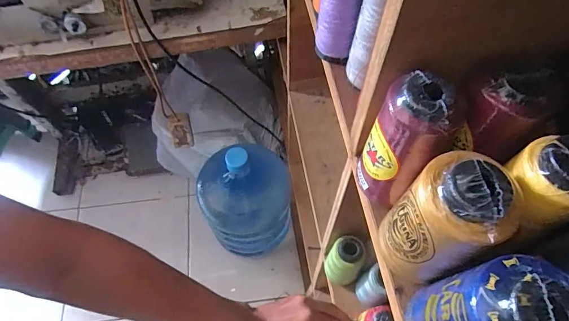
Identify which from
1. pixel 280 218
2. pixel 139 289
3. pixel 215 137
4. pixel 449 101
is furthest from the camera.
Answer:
pixel 215 137

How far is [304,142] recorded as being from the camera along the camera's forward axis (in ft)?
2.286

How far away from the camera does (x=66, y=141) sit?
4.473 feet

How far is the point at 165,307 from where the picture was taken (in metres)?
0.403

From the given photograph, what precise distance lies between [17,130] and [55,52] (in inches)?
33.25

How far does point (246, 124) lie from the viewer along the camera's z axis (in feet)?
3.699

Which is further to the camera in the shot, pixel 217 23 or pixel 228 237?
pixel 228 237

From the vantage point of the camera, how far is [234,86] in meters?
1.145

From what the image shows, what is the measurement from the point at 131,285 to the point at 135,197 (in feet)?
3.497

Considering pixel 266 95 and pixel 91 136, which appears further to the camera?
pixel 91 136

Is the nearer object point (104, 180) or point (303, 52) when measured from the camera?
point (303, 52)

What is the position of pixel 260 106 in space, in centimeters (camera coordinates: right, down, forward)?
(-7.7, -17.2, 117.4)

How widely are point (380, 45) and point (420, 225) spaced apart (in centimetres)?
10.4

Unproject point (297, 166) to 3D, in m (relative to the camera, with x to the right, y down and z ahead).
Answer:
(0.035, 0.016, 1.010)

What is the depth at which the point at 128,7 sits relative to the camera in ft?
2.353

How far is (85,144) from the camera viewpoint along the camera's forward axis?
137.6 cm

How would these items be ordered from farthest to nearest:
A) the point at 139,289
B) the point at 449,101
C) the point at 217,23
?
the point at 217,23 > the point at 139,289 > the point at 449,101

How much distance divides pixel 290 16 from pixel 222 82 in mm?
568

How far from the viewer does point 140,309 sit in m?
0.392

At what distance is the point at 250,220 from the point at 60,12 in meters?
0.630

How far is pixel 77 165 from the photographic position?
4.476ft

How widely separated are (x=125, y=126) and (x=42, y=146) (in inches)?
14.72

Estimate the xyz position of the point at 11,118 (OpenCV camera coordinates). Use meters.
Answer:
(-0.995, -0.151, 1.340)
